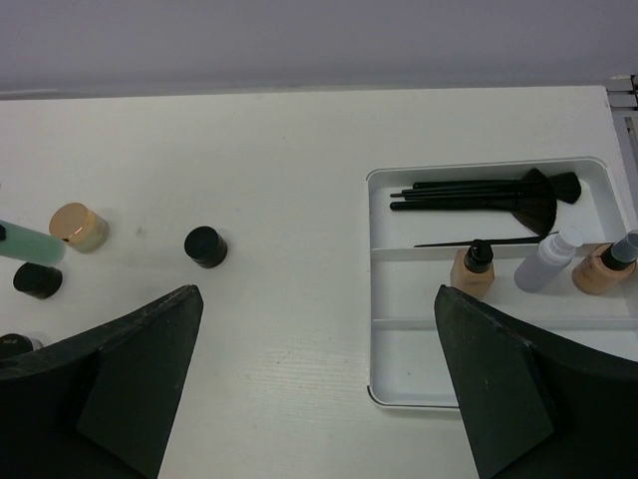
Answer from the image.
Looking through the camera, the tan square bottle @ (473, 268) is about 36.1 centimetres away.
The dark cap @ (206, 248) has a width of 5.3 centimetres.
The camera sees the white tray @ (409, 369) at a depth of 40.2 centimetres.
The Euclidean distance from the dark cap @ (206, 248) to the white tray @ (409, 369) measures 26.8 centimetres.
